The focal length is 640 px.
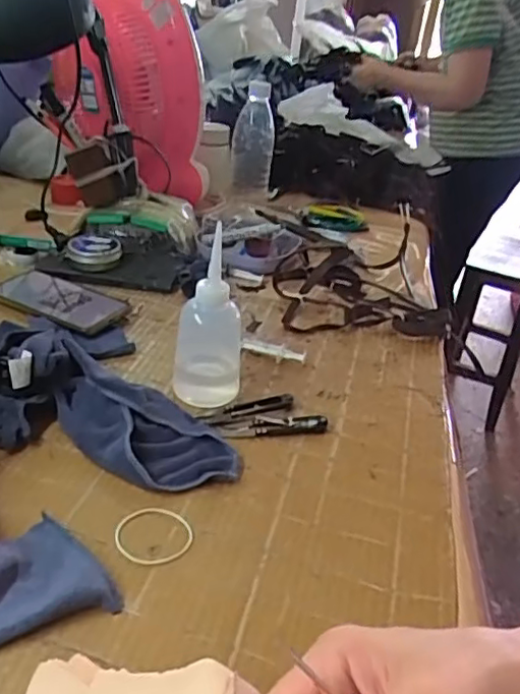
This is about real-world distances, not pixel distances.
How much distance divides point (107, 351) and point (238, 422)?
0.173m

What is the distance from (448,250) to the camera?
1.726 metres

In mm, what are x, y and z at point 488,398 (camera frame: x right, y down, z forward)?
(753, 169, 2151)

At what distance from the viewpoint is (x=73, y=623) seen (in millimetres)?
404

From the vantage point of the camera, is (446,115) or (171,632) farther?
(446,115)

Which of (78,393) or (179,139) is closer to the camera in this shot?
(78,393)

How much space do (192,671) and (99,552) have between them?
15.4 centimetres

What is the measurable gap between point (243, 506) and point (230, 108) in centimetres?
94.8

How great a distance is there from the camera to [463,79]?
1668 mm

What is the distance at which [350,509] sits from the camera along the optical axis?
0.519 metres

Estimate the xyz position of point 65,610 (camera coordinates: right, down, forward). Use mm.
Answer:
(-123, 167, 403)

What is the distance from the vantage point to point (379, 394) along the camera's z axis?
26.25 inches

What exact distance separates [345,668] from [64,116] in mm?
773

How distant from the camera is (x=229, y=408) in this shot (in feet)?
2.018

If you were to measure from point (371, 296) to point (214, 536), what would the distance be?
486 mm

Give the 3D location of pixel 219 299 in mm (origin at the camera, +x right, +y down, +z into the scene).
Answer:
(-37, -43, 579)

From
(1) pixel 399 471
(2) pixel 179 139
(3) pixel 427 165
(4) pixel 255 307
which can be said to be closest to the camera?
(1) pixel 399 471

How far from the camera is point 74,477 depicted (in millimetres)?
516

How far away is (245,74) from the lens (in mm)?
2021

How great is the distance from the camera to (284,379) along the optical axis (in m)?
0.675

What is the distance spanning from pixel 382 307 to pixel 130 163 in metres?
0.397

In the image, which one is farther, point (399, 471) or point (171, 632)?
point (399, 471)

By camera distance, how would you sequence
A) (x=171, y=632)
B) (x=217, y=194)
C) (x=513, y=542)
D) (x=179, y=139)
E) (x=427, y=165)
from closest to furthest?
(x=171, y=632), (x=179, y=139), (x=217, y=194), (x=427, y=165), (x=513, y=542)
